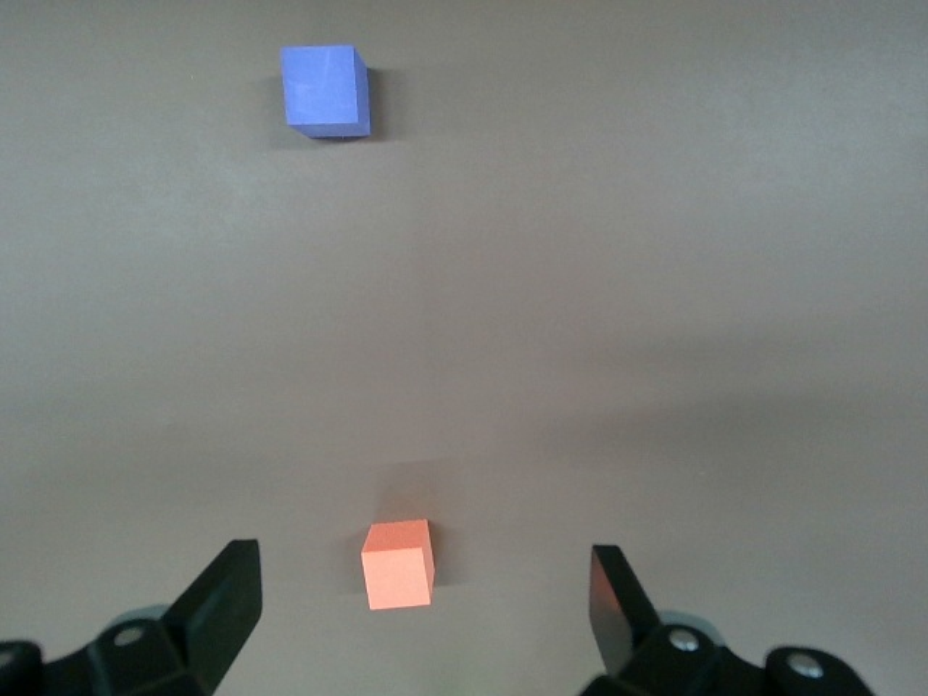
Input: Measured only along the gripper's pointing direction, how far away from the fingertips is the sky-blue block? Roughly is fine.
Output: Approx. 13 inches.
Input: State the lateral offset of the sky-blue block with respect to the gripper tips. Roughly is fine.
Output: 4 inches to the left.
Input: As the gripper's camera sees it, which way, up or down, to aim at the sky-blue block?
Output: Up.
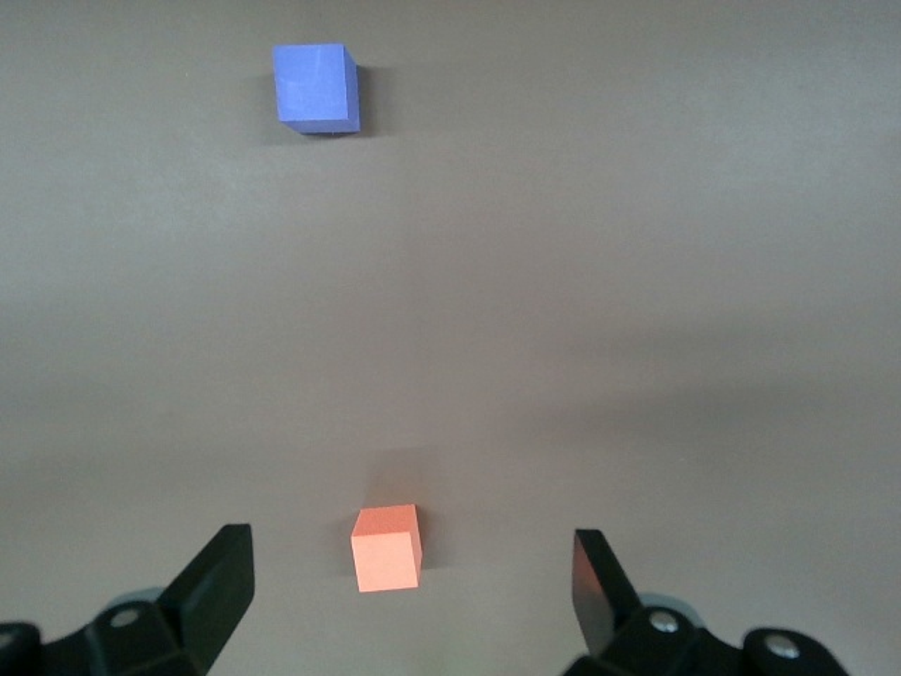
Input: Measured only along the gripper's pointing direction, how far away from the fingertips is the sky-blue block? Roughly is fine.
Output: Approx. 13 inches.
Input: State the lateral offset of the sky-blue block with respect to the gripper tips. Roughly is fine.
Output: 4 inches to the left.
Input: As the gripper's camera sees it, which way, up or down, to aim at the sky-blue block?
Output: Up.
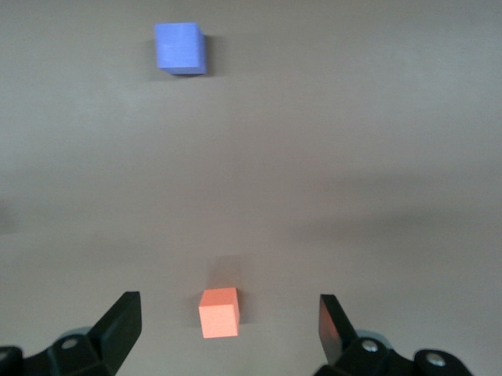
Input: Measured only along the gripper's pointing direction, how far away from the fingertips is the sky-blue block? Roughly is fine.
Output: Approx. 12 inches.
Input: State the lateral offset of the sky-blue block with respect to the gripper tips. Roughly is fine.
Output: 4 inches to the left.
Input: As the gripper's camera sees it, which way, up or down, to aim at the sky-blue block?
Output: Up.
